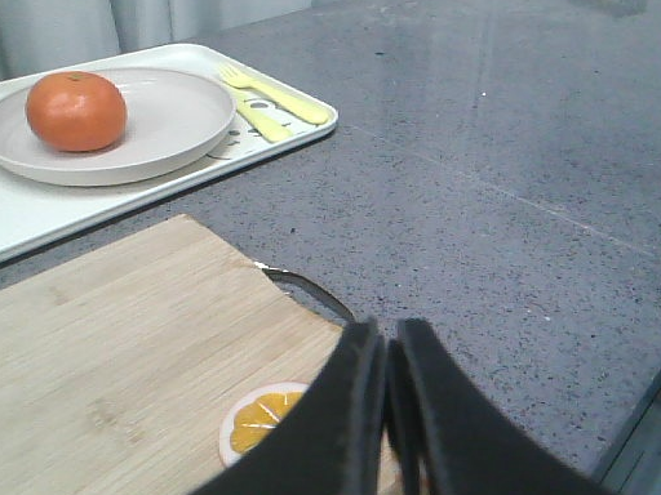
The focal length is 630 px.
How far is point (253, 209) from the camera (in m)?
0.470
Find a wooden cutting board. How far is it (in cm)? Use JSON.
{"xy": [114, 360], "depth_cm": 32.4}
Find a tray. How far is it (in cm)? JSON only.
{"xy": [21, 214], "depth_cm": 44.4}
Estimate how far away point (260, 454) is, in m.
0.074
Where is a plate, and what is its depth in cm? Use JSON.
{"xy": [180, 111], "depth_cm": 59.2}
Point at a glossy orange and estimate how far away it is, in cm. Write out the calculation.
Position in the image: (76, 108)
Endpoints: (76, 71), (76, 151)
Size in the image = 151 - 71 = 80 px
True size ≈ 6.3 cm
Distance from the camera = focal length × true size / size in the image = 630 × 6.3 / 80 = 49.6 cm
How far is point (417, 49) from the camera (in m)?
0.780
